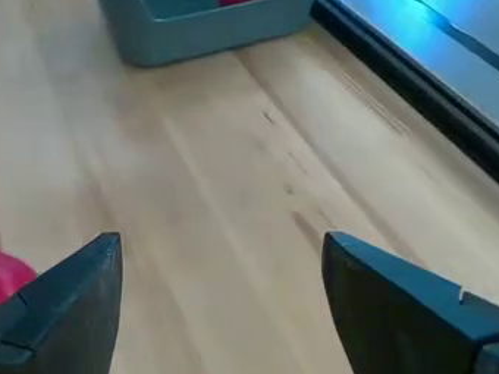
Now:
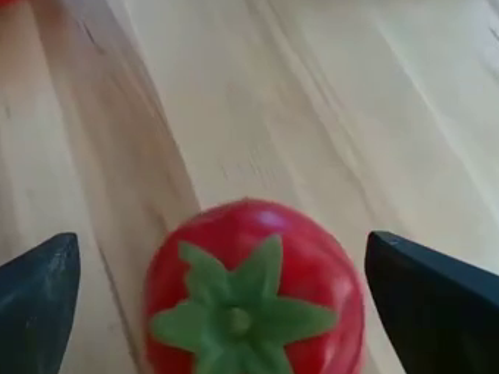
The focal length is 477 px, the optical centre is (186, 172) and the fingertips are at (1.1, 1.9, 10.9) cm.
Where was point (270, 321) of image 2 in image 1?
out of view
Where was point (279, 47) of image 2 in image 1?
[86, 156]
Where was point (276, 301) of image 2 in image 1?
out of view
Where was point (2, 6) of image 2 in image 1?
out of view
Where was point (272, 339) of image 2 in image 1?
out of view
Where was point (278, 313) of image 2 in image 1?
out of view
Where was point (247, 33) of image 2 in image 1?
[63, 150]
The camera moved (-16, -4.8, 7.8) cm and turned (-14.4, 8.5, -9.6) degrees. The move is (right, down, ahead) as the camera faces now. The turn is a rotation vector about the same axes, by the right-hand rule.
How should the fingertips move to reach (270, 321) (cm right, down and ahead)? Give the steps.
Match in image 1: out of view, so can't triangulate
Depth ≈ 11.8 cm
Right of the camera = (x - centre x) * depth / focal length = (270 - 186) * 11.8 / 477 = 2.1 cm
Down from the camera = (y - centre y) * depth / focal length = (321 - 172) * 11.8 / 477 = 3.7 cm
From the fingertips = (right, down, depth) - fingertips = (2.1, 3.7, 11.8) - (1.1, 1.9, 10.9) = (1.0, 1.8, 0.9) cm
Between the fingers? no
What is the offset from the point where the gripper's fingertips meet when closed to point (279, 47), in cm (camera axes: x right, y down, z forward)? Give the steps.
Match in image 1: (86, 156)
Lens distortion: small
Corrected for the turn = (86, 156) rotated by (14.4, -8.5, 9.6) degrees = (18, 4)
Parallax in x = 18 - 279 = -261 px
Pixels from centre = 18 - 186 = -168 px
Depth = (focal length * move right - pixels from centre * move ahead) / parallax = (477 * (-16) - (-168) * 7.8) / (-261) = (-7632 - (-1310.4)) / (-261) = -6321.6 / (-261) = 24.2 cm
Right of the camera = (x - centre x) * depth / focal length = (279 - 186) * 24.2 / 477 = 4.7 cm
Down from the camera = (y - centre y) * depth / focal length = (47 - 172) * 24.2 / 477 = -6.3 cm
From the fingertips = (right, down, depth) - fingertips = (4.7, -6.3, 24.2) - (1.1, 1.9, 10.9) = (3.6, -8.2, 13.3) cm
Between the fingers? no
